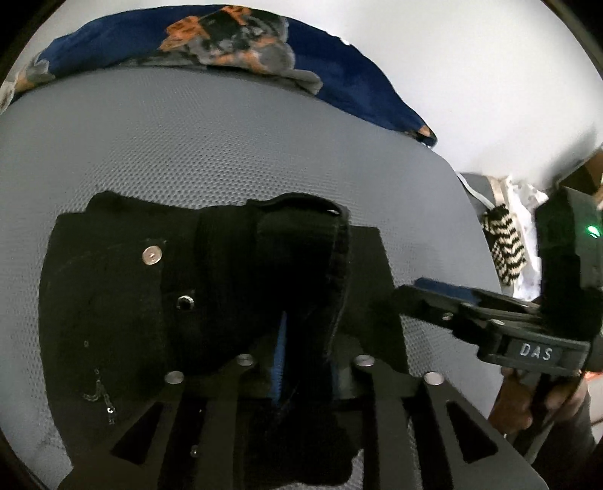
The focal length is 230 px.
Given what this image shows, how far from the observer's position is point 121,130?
17.3 cm

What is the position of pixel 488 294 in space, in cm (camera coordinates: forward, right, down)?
(14.4, 15.4, 3.3)

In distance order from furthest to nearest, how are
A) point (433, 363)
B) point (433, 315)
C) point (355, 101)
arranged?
point (355, 101) → point (433, 363) → point (433, 315)

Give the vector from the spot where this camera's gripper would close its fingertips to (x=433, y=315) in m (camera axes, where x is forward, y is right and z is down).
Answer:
(-0.013, 0.078, 0.001)

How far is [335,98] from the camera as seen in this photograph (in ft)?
1.152

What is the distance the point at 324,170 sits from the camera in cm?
27.3

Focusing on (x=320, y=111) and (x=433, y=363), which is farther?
(x=320, y=111)

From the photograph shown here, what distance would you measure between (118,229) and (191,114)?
175 millimetres

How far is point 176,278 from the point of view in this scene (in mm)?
137

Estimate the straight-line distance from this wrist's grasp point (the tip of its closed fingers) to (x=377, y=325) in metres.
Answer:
0.106

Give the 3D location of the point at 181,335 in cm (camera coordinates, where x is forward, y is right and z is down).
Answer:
(12.7, -7.6, 5.1)

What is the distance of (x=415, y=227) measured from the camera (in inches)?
12.39

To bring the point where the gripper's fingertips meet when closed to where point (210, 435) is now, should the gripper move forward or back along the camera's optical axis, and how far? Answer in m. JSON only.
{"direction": "back", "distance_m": 0.086}

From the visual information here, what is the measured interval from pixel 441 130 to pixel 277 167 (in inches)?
23.50

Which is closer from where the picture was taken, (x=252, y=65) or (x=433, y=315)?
(x=433, y=315)

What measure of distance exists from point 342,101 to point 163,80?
0.312 meters

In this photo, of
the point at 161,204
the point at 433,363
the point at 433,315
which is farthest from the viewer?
the point at 433,363

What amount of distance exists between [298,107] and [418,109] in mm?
384

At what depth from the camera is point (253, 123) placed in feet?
0.843

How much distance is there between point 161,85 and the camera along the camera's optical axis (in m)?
0.220

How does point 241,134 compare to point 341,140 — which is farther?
point 341,140

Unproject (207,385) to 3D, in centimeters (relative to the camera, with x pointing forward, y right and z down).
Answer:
(6.6, -3.2, 4.5)

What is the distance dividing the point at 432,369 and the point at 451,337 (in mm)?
67

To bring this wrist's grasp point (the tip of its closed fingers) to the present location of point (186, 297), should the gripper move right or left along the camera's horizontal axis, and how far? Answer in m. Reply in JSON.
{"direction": "left", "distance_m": 0.073}

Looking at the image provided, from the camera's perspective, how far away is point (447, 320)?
4.39 inches

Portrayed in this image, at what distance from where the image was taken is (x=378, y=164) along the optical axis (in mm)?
340

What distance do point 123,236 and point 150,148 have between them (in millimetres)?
109
